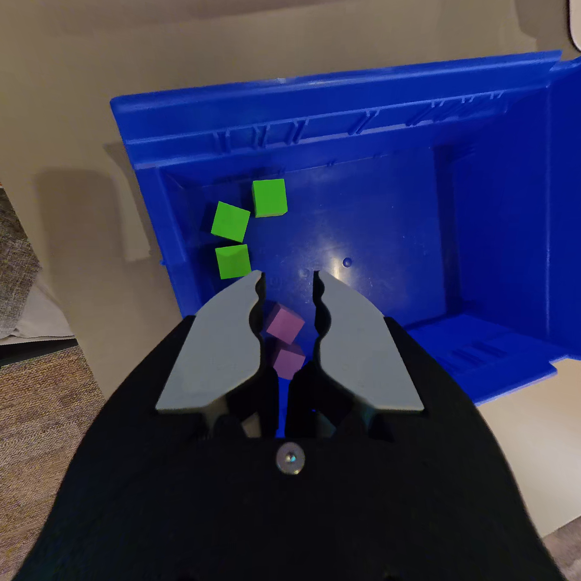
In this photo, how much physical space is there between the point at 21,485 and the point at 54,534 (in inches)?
56.98

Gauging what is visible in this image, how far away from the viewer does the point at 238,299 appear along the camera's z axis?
10.3cm

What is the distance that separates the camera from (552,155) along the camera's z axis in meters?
0.18

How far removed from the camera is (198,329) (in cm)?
8.8

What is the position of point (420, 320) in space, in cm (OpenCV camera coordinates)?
(14.5, 3.3, 27.2)

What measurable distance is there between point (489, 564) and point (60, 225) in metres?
0.27

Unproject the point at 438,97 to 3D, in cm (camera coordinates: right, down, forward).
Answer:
(9.2, -12.0, 15.2)

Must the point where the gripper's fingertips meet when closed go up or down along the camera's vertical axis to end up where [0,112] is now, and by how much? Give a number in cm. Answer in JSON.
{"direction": "up", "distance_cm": 11.7}

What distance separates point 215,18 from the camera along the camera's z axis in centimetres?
18.9

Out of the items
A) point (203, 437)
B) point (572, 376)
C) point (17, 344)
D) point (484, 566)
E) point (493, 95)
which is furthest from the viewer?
point (17, 344)

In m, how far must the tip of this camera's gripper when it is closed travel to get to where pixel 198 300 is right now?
0.07

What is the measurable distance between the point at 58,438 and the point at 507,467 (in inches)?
52.98

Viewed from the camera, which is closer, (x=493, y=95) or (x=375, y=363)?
(x=375, y=363)

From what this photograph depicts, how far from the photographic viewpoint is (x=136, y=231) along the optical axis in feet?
0.66

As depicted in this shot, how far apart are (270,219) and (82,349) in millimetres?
197

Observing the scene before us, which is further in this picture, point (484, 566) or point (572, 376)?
point (572, 376)

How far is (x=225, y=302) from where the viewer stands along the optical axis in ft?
0.33

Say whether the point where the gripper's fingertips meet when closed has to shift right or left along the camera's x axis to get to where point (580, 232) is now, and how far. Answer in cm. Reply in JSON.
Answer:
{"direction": "right", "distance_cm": 21.0}

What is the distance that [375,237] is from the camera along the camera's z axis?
24.5 centimetres

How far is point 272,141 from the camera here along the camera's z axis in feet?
0.52

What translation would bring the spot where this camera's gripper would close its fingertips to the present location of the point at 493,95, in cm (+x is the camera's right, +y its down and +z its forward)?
(13.7, -12.4, 2.0)

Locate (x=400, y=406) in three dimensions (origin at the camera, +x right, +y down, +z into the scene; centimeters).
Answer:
(2.9, 3.0, 6.4)

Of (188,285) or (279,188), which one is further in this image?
(279,188)

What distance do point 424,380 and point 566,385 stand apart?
455 millimetres

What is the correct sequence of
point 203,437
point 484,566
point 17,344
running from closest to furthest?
point 484,566, point 203,437, point 17,344

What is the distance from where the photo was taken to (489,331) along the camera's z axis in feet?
0.79

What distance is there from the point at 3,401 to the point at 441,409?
4.419 feet
